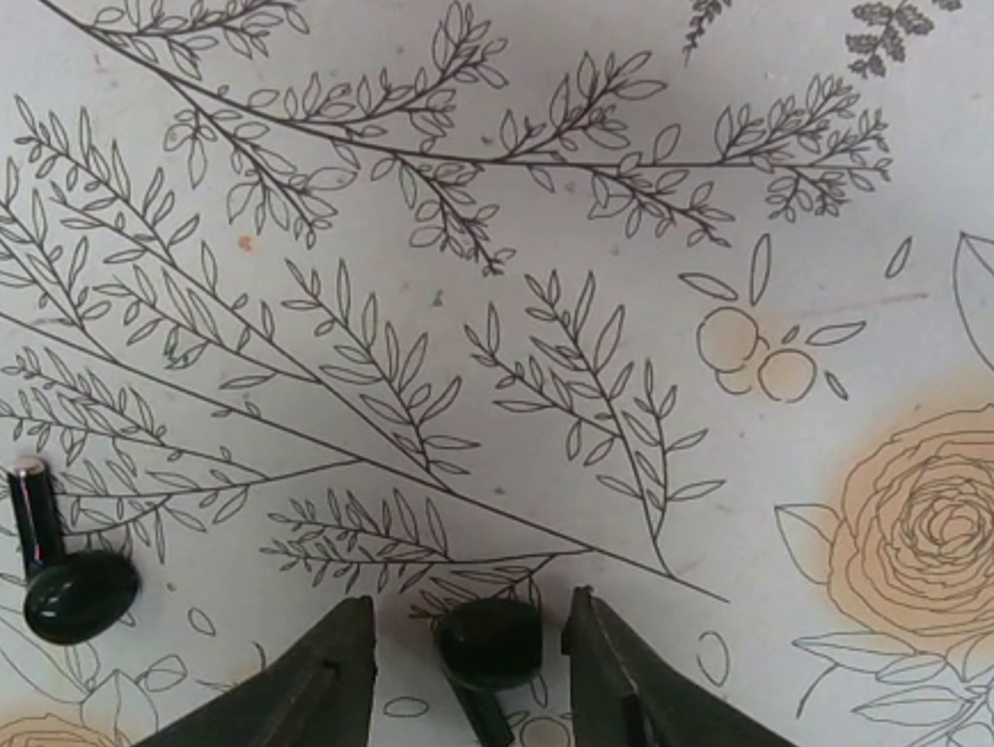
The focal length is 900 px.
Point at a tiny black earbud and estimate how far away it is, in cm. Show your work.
Location: (491, 640)
Opposite edges: (447, 674), (532, 674)
Apparent span = 532 - 447 = 85 px
True span ≈ 1.4 cm
Distance = focal length * true span / apparent span = 900 * 1.4 / 85 = 14.8 cm
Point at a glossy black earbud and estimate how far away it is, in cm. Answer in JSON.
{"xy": [79, 594], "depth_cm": 14.9}
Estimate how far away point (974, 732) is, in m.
0.15
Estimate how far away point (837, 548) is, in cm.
14.3
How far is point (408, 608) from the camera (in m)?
0.15
